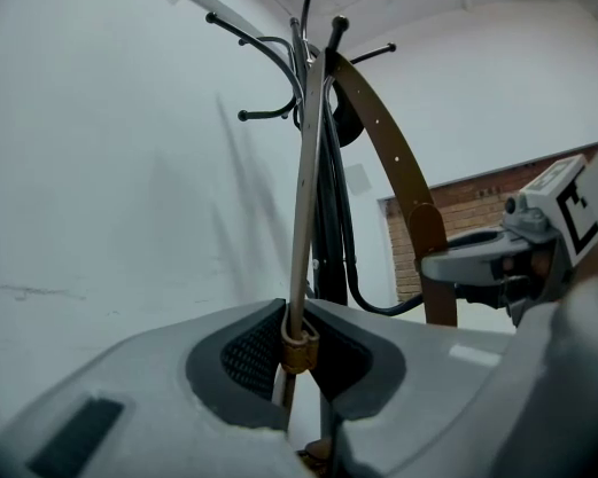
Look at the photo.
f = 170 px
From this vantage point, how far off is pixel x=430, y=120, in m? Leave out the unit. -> 0.988
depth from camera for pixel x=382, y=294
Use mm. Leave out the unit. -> 1101
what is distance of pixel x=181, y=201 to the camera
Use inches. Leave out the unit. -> 12.4
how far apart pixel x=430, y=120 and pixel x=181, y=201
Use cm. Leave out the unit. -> 168.1
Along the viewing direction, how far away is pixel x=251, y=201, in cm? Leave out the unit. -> 47.3
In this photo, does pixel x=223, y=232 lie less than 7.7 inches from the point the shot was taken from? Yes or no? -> No
